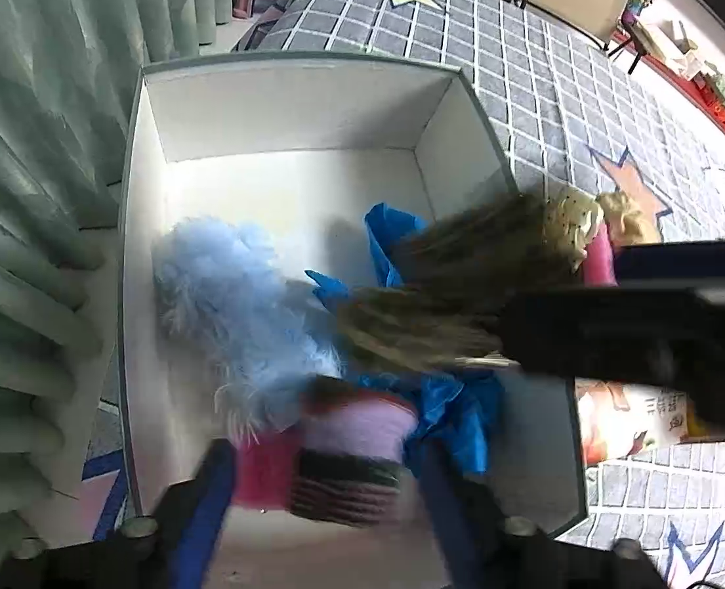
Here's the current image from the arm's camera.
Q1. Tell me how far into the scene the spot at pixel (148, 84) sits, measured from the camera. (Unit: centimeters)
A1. Around 18.9 centimeters

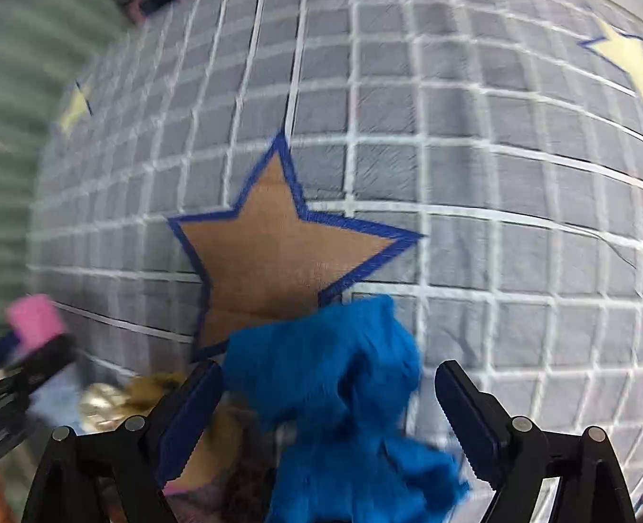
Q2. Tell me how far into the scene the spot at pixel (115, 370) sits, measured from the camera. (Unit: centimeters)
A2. Around 19.9 centimeters

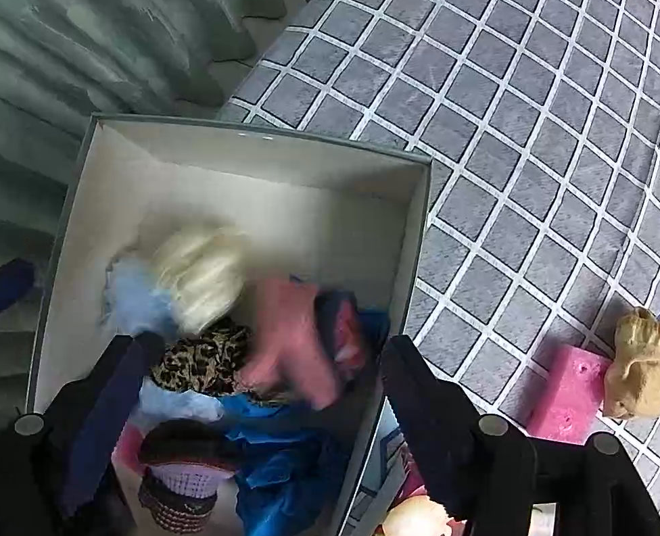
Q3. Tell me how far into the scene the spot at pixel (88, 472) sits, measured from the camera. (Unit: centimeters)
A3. Around 7.2 centimeters

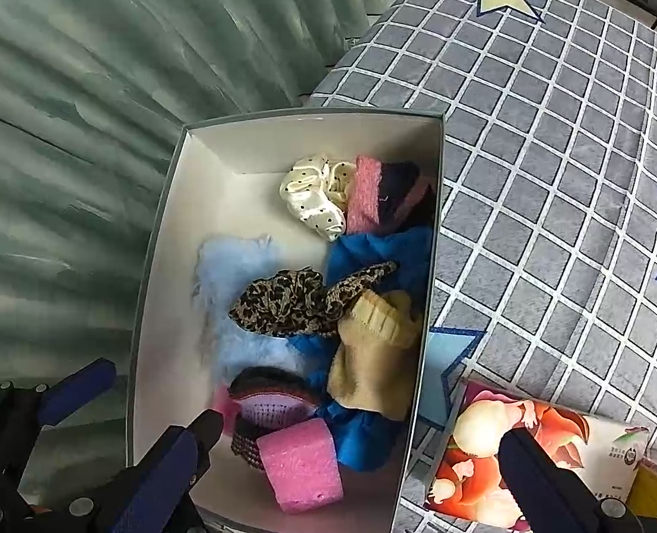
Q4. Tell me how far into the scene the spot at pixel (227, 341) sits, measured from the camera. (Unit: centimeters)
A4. Around 26.9 centimeters

